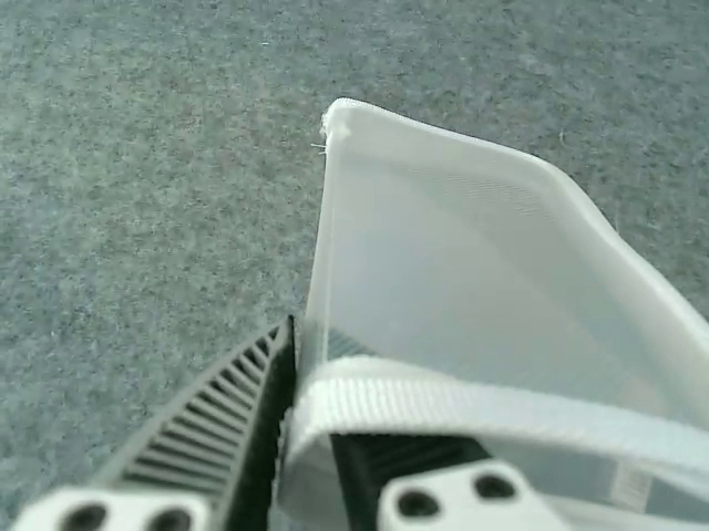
Could you estimate how far the point at (661, 232) is from the camera? Roughly is fine. 28 centimetres
What depth would a depth sensor at the camera report for the point at (38, 319)? Roughly is fine. 24 centimetres
Report the depth value at the point at (234, 328). Roughly is fine. 24 centimetres
Tell me the distance from the camera to the point at (196, 455). Roughly is fine. 8 centimetres
